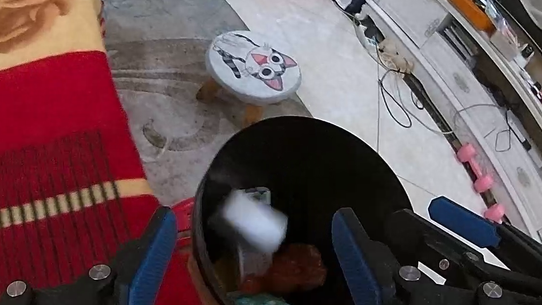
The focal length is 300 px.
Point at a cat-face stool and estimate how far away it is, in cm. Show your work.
Location: (253, 65)
Endpoints: (205, 53), (289, 98)
Size in pixels = √((289 - 205)² + (98 - 53)²) = 95 px
True size ≈ 25.1 cm
Distance = focal length · true size / size in pixels = 300 · 25.1 / 95 = 79.3 cm
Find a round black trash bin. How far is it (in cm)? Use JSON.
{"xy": [302, 139], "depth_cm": 29.6}
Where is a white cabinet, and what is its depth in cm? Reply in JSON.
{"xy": [455, 36], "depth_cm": 117.8}
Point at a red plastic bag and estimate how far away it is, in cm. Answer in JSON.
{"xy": [297, 265], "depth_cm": 35.4}
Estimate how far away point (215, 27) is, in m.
1.119
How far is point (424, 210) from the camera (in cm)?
95.1
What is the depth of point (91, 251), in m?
0.150
